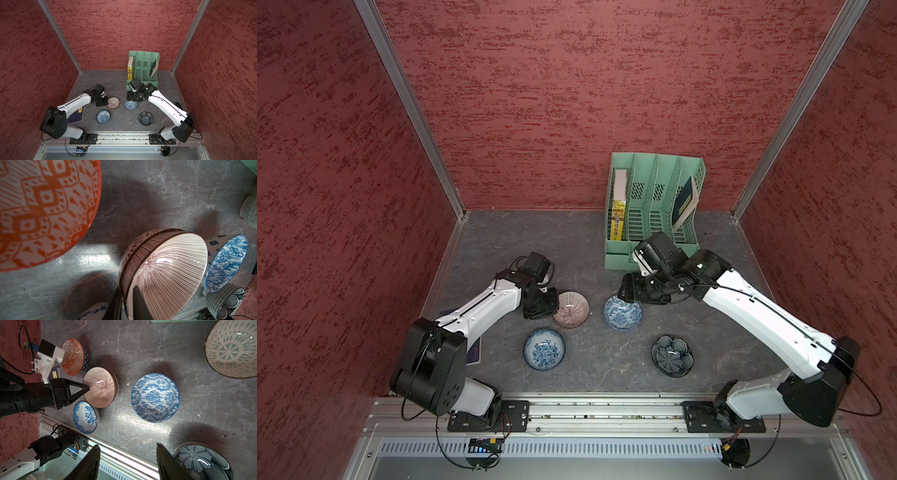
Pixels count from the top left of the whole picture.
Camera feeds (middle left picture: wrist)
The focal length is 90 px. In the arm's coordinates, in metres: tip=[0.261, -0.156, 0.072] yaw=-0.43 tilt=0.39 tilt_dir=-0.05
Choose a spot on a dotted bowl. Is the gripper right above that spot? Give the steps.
Dotted bowl: pixel (138, 240)
Where the gripper would land: (114, 260)
Error right in the image ≈ 0.018 m
Error up in the image ≈ 0.045 m
Image right, in the arm's axes = (cos(yaw), sin(yaw)) = (cos(-0.43), sin(-0.43)) = (0.909, -0.417)
Image up, in the arm's axes = (-sin(yaw), cos(yaw)) = (0.417, 0.909)
Move = error right × image right + error up × image up = 0.018 × (0.909, -0.417) + 0.045 × (0.417, 0.909) = (0.035, 0.033) m
New position = tip + move = (0.261, -0.156) + (0.035, 0.033) = (0.296, -0.123) m
Length of the move = √(0.035² + 0.033²) = 0.048 m
Lined up (within 0.02 m)? 0.048 ≥ 0.02, so no
